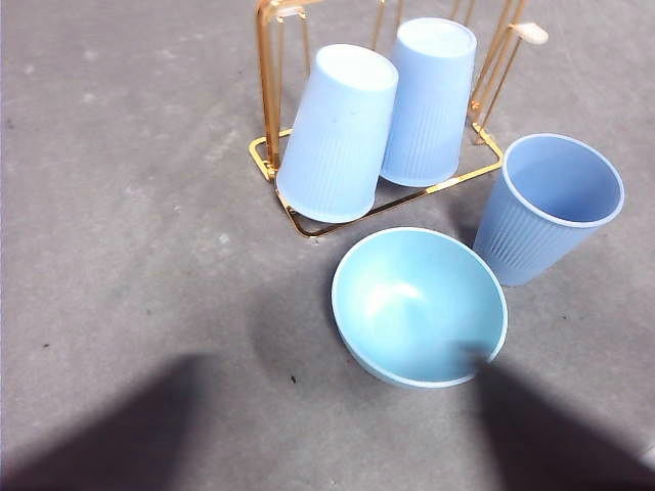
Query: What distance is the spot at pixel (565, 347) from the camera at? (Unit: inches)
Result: Roughly 14.6 inches.
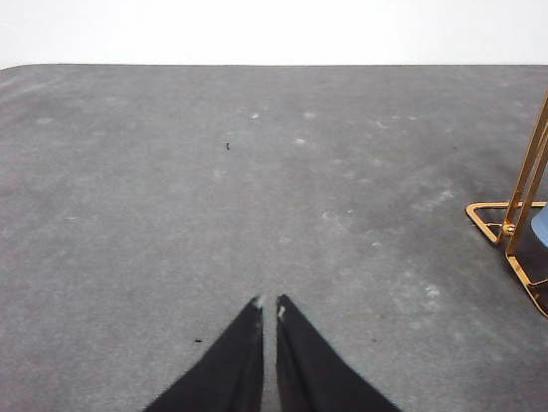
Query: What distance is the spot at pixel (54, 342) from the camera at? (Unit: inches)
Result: Roughly 10.3 inches.
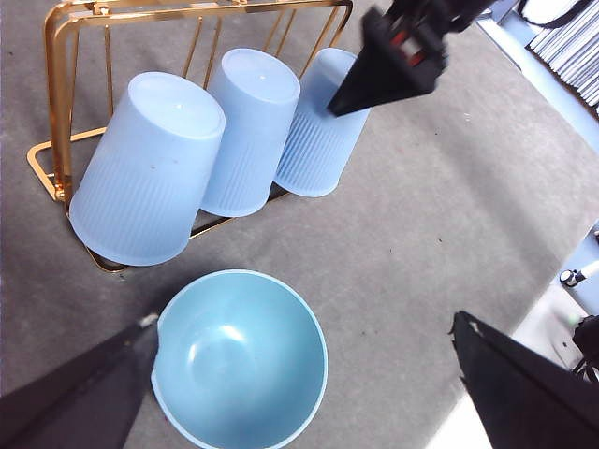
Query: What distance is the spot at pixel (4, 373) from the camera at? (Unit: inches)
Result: Roughly 10.7 inches.
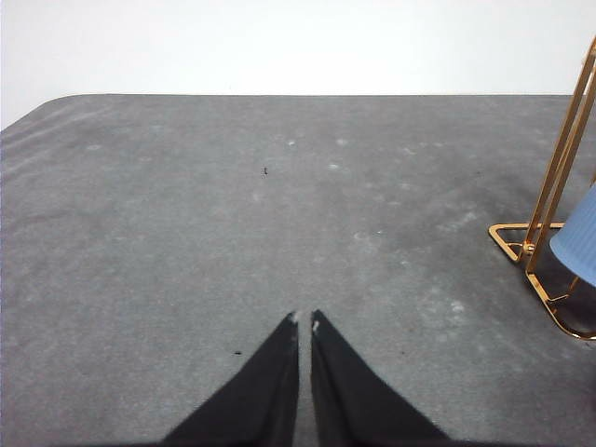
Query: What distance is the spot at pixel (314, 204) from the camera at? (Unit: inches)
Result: Roughly 16.4 inches.
